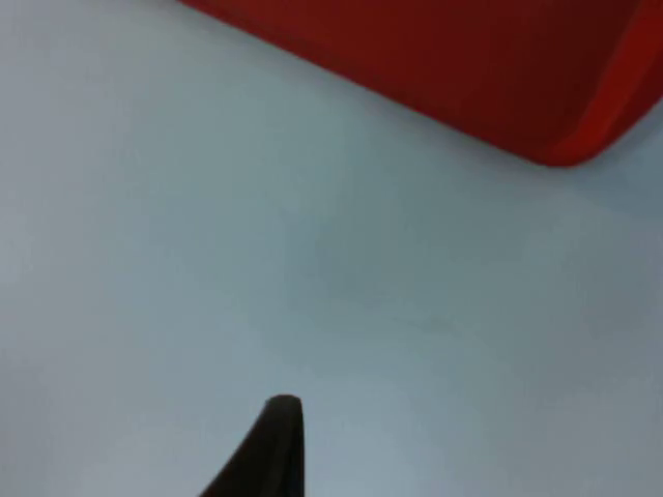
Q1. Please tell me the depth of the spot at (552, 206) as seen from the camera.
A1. 31.5 centimetres

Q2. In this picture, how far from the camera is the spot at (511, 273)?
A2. 31.3 centimetres

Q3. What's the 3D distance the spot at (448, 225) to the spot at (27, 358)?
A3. 22.7 centimetres

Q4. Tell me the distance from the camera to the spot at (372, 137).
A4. 32.6 centimetres

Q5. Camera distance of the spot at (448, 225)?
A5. 31.8 centimetres

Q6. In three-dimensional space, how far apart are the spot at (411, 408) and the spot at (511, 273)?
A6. 8.3 centimetres

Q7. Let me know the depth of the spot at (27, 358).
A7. 32.9 centimetres

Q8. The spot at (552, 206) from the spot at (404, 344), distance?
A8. 10.0 centimetres

